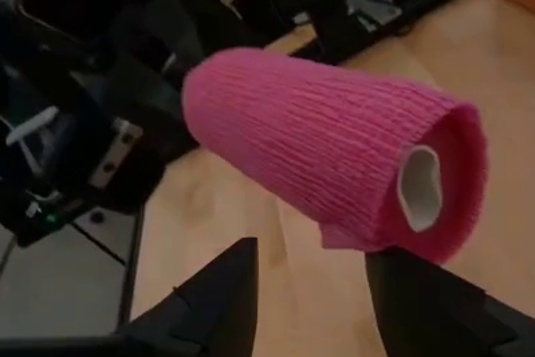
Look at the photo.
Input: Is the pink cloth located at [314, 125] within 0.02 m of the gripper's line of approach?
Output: No.
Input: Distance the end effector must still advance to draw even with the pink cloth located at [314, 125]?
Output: About 0.5 cm.
